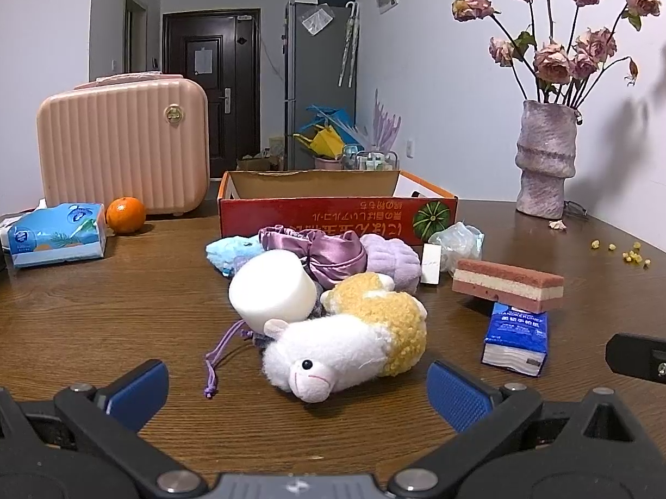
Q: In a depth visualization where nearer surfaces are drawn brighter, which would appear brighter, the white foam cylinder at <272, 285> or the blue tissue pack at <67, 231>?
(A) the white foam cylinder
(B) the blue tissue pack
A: A
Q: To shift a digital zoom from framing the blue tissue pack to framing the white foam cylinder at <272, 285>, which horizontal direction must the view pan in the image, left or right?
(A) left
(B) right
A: B
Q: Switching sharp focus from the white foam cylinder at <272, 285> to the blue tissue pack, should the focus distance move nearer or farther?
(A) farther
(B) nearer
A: A
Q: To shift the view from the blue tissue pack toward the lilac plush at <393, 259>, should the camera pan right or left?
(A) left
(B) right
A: B
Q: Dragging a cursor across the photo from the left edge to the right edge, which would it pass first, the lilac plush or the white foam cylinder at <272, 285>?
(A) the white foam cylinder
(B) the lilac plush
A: A
